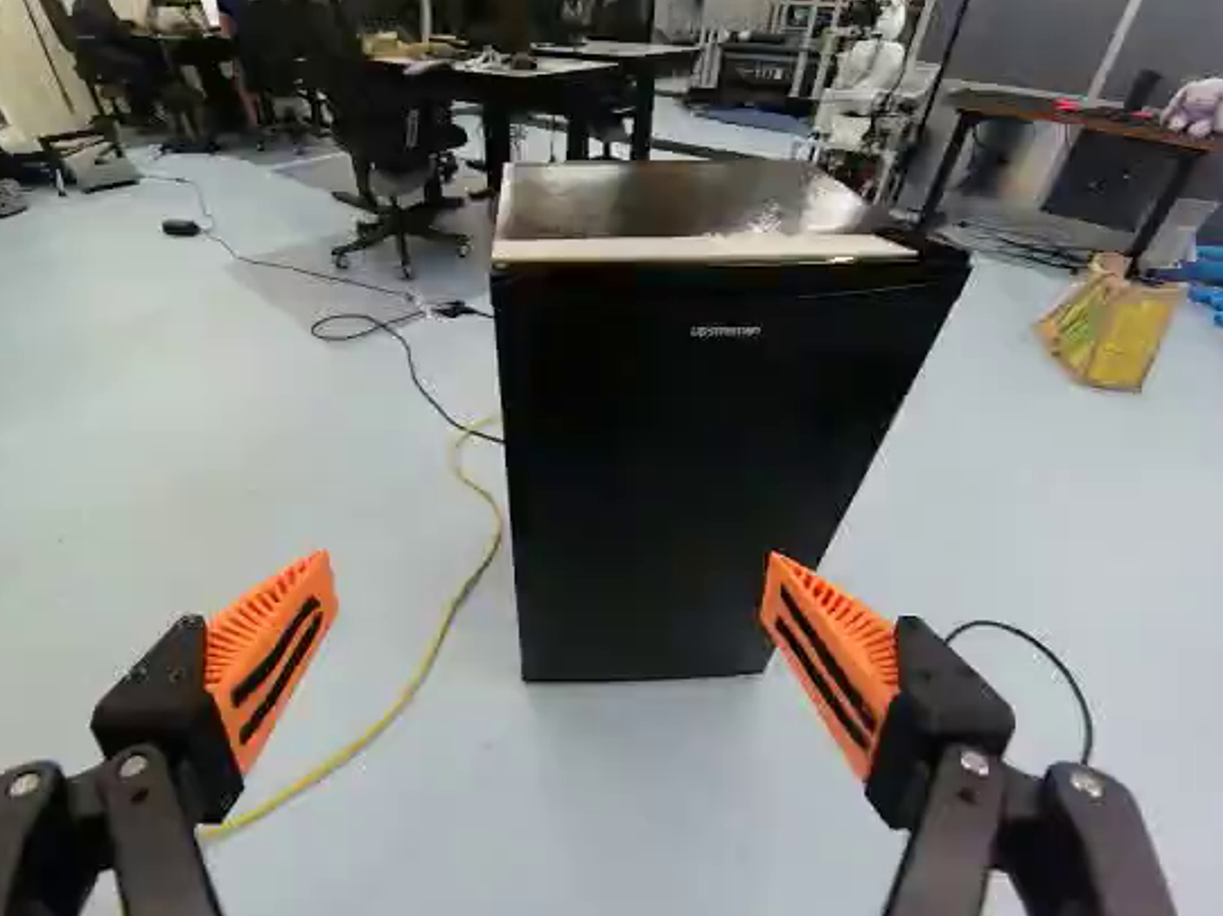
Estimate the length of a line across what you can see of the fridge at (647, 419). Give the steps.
Physical size: about 44.6 cm
Opposite edges: (505, 424), (897, 413)
Size in pixels = sqrt((897 - 505)^2 + (424 - 413)^2) = 392 px
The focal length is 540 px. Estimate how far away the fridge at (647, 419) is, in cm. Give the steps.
Distance from the camera = focal length * physical size / size in pixels = 540 * 44.6 / 392 = 61.4 cm
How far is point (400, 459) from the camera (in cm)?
147.1
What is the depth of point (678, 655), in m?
0.938
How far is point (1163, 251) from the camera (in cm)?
232.6
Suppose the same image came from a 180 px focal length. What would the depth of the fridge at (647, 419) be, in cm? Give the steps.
Distance from the camera = focal length * physical size / size in pixels = 180 * 44.6 / 392 = 20.5 cm
